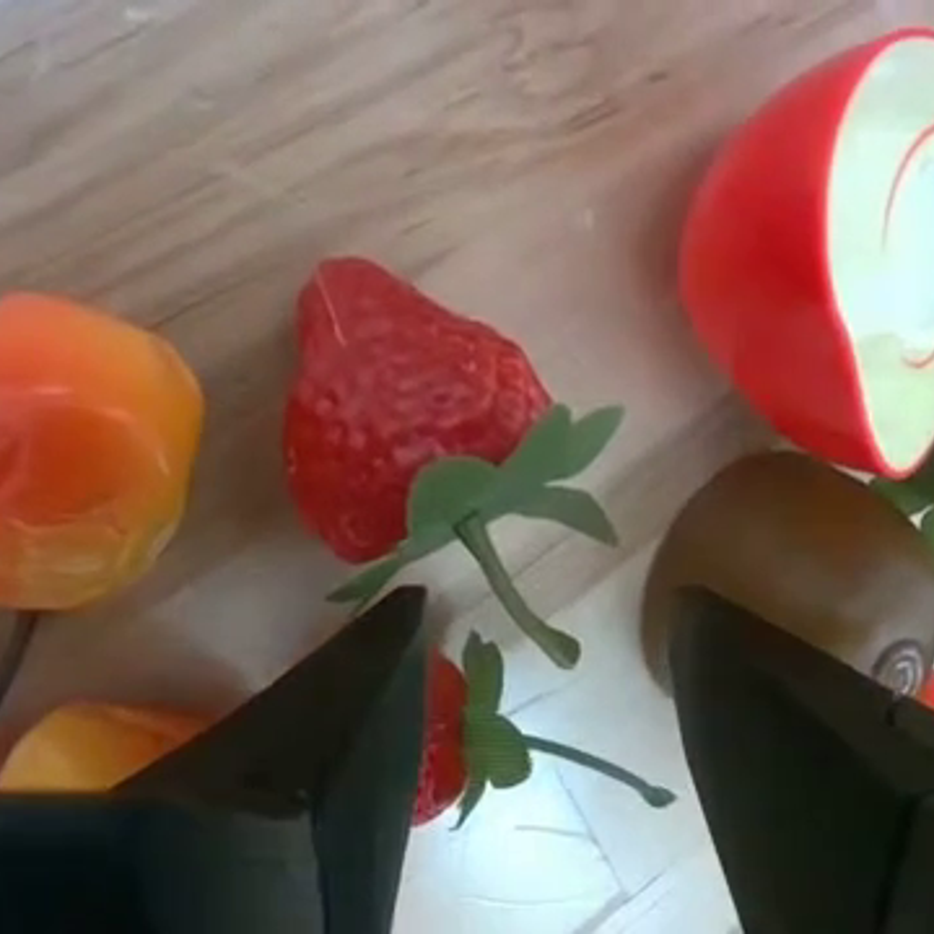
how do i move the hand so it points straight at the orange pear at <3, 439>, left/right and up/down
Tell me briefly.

Shift it 4.9 centimeters to the left and 3.5 centimeters up.

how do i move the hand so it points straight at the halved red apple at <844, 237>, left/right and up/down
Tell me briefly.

Shift it 2.9 centimeters to the right and 4.9 centimeters up.

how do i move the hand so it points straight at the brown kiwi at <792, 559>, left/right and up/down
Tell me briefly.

Shift it 3.6 centimeters to the right and 0.1 centimeters up.

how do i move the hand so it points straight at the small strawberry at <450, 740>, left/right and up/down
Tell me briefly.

Shift it 1.5 centimeters to the left and 1.3 centimeters down.

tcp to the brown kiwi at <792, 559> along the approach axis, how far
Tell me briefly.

I'd say 1.8 centimeters.

